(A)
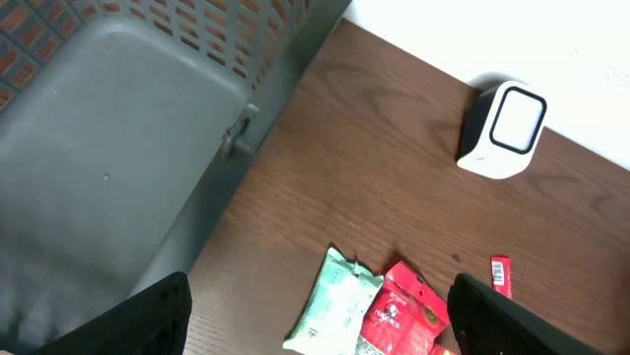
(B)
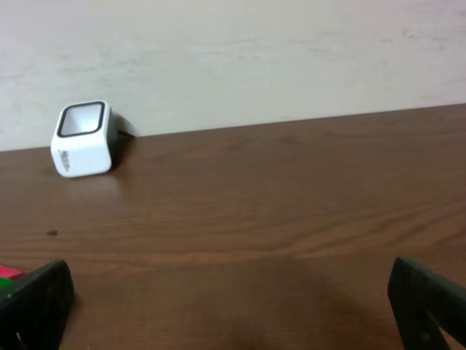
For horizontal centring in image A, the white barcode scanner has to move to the left.
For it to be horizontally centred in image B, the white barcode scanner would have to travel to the right.
